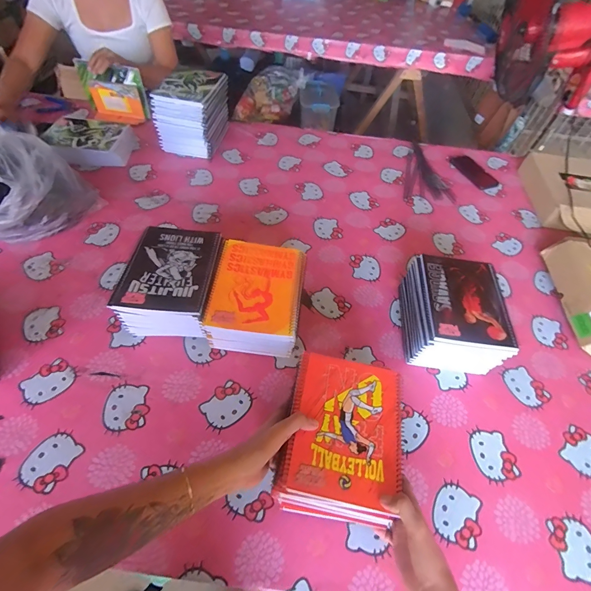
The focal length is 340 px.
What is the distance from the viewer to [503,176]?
1.096 metres

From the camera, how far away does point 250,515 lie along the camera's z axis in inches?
19.86

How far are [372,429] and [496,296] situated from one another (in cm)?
38.1

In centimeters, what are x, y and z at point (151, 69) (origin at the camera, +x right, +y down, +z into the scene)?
(-57.7, -90.4, 133.9)

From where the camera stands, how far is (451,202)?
1.005m

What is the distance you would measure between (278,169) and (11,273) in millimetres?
733

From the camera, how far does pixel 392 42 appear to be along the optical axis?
183.9cm

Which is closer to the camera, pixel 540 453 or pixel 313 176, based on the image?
pixel 540 453

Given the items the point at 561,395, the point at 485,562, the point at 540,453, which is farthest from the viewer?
the point at 561,395

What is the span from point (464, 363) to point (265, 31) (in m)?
2.050

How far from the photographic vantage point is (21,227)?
74.3 centimetres

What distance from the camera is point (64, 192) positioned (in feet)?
2.592

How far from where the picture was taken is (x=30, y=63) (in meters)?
1.085

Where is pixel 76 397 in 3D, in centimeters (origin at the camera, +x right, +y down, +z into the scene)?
(-38.6, 18.0, 58.9)

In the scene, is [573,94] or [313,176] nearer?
[313,176]

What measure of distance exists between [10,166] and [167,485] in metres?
0.687

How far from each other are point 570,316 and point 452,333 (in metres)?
0.386

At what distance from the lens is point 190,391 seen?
0.608 m

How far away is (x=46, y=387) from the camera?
597mm

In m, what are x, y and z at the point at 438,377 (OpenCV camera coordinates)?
(0.281, 0.161, 0.661)

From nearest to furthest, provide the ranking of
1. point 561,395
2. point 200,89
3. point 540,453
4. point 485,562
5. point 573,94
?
point 485,562, point 540,453, point 561,395, point 200,89, point 573,94

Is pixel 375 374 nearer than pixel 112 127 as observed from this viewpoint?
Yes

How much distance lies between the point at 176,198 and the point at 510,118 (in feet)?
5.456
